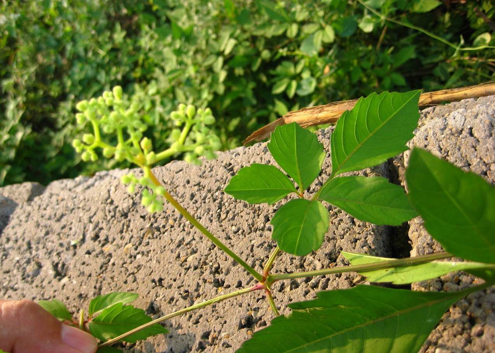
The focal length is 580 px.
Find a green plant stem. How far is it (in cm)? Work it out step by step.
Position in the image: (362, 268)
Edges: (266, 279), (451, 256)
Size in pixels = √((451 − 266)² + (279 − 256)²) = 186 px
True size ≈ 6.0 cm
Depth = focal length × true size ÷ size in pixels = 580 × 6.0 ÷ 186 = 18.7 cm
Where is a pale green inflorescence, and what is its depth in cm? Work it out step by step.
Position in the image: (138, 143)
Edges: (78, 122), (217, 149)
Size in pixels = √((217 − 78)² + (149 − 122)²) = 142 px
True size ≈ 4.3 cm
Depth = focal length × true size ÷ size in pixels = 580 × 4.3 ÷ 142 = 17.6 cm
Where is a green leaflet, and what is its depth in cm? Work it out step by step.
Position in the image: (409, 271)
Edges: (341, 253), (489, 268)
Size in pixels = √((489 − 341)² + (268 − 253)²) = 149 px
True size ≈ 4.6 cm
Depth = focal length × true size ÷ size in pixels = 580 × 4.6 ÷ 149 = 17.9 cm
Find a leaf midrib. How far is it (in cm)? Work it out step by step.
Position in the image: (369, 137)
Edges: (330, 176), (415, 94)
Size in pixels = √((415 − 330)² + (176 − 94)²) = 118 px
True size ≈ 3.9 cm
Depth = focal length × true size ÷ size in pixels = 580 × 3.9 ÷ 118 = 19.2 cm
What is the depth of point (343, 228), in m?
0.224
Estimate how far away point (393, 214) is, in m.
0.183
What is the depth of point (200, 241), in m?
0.249
